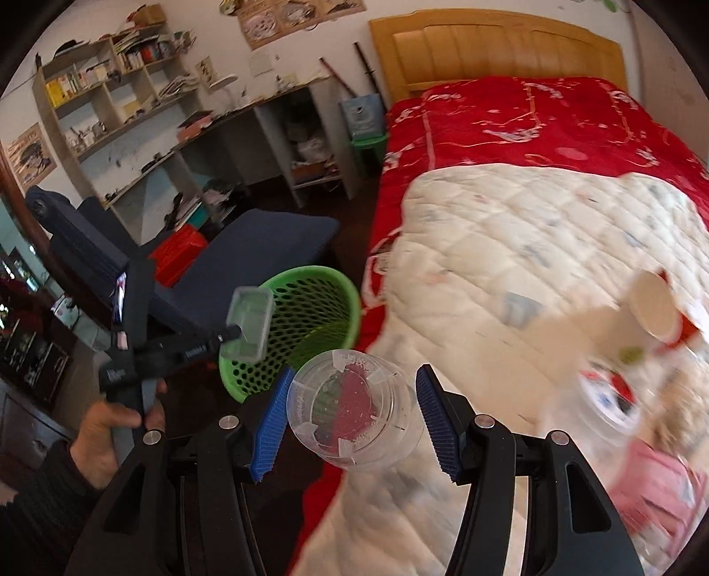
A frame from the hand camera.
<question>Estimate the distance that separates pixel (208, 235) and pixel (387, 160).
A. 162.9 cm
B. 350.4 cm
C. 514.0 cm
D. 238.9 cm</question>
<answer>A</answer>
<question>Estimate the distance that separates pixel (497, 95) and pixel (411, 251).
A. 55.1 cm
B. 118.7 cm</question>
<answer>B</answer>
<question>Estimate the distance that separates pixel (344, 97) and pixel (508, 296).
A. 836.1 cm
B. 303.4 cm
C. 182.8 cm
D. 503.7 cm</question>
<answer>C</answer>
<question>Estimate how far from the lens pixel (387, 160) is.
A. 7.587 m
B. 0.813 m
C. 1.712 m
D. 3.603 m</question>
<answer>B</answer>
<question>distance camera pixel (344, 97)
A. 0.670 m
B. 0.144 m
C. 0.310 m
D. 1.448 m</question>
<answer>D</answer>
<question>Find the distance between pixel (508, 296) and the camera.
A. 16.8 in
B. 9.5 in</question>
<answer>B</answer>
